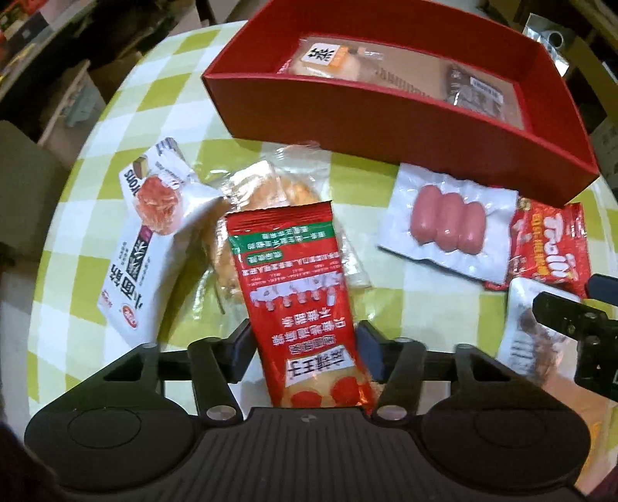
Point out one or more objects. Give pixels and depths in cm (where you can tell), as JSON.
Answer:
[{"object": "red snack pouch", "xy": [299, 293], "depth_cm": 14.8}, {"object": "red box", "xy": [386, 112], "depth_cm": 15.2}, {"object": "clear cracker bag", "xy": [270, 192]}, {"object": "white pack", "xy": [146, 247], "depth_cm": 16.0}, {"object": "sausage pack", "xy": [448, 224], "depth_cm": 17.0}]

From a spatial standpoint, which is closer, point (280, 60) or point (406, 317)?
point (406, 317)

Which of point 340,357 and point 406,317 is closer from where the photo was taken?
point 340,357

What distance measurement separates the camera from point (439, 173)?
189 mm

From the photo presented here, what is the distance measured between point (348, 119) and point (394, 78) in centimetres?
11.3

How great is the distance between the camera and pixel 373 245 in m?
0.19

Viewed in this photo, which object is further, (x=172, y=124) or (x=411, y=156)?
(x=172, y=124)

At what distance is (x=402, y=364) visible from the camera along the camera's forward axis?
0.09 metres

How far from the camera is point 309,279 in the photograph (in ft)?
0.49

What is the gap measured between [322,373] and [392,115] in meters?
0.15

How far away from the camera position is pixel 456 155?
16.6 cm

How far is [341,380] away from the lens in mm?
144

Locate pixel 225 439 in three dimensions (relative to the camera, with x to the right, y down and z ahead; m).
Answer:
(-0.017, 0.037, 0.051)

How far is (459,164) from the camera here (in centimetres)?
17.4

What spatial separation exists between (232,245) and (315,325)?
59 millimetres

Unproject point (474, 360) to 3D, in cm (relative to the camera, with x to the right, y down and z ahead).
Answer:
(5.6, 3.3, 8.3)

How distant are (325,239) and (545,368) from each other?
0.17m

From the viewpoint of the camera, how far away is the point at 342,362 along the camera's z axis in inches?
5.78
